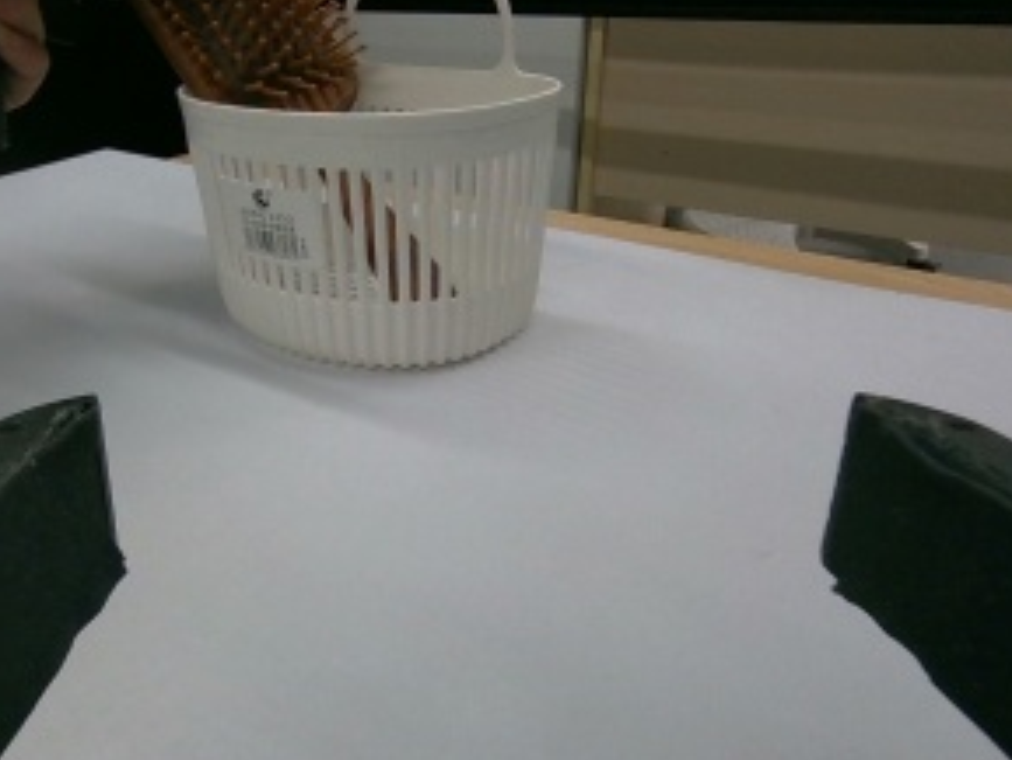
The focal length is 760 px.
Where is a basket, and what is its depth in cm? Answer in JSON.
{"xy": [372, 204], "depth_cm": 26.8}
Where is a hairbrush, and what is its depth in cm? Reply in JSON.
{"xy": [246, 19], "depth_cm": 32.0}
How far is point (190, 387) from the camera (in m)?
0.30
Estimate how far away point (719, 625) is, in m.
0.19
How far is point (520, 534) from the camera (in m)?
0.22
